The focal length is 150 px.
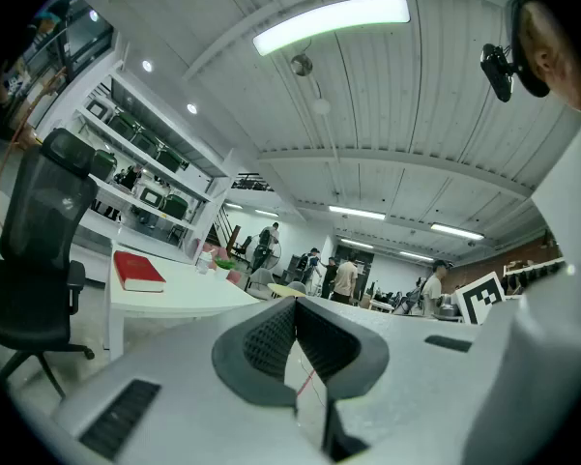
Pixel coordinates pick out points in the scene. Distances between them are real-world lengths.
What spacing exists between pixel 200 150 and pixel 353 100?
183.6 cm

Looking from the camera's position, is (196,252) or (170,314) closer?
(170,314)

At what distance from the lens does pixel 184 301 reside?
0.52m

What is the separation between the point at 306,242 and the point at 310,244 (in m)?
0.15

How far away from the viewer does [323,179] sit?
2.91 m

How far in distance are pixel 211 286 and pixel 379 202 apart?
3.36m

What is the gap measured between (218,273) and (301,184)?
2.96 meters

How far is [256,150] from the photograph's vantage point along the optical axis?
8.666 ft

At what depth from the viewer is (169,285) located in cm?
56.8

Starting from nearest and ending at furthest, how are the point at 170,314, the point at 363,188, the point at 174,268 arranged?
1. the point at 170,314
2. the point at 174,268
3. the point at 363,188

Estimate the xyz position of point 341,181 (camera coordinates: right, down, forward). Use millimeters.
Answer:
(929, -928, 2464)

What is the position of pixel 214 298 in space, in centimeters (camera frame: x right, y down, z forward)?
(-40.4, 35.1, 69.1)

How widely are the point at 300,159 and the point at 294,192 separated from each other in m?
1.80

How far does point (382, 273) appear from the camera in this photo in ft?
16.68

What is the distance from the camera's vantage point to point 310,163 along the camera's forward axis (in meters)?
2.58

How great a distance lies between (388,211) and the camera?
2.92 m

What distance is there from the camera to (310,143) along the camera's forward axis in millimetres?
2106

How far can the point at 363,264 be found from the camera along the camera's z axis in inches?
215.49

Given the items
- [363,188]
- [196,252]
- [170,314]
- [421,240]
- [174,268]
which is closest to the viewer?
[170,314]

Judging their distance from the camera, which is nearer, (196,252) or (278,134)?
(196,252)

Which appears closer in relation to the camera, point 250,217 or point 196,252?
point 196,252

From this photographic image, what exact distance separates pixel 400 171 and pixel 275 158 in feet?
7.07

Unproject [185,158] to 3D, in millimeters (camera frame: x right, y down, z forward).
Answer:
(-1564, -1084, 1733)
